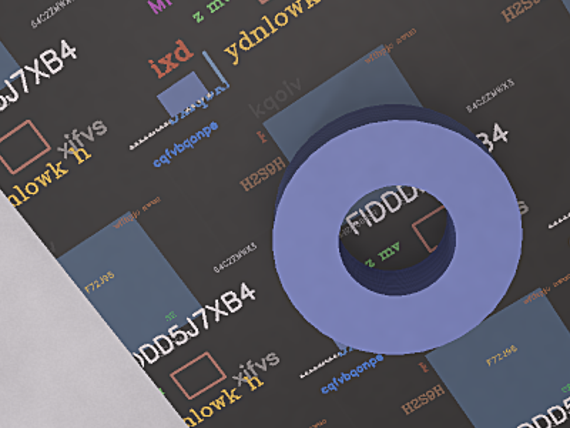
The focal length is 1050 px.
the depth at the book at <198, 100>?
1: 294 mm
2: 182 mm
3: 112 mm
1
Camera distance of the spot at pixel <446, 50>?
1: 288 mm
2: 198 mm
1
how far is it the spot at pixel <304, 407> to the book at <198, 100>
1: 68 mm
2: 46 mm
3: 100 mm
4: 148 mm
3
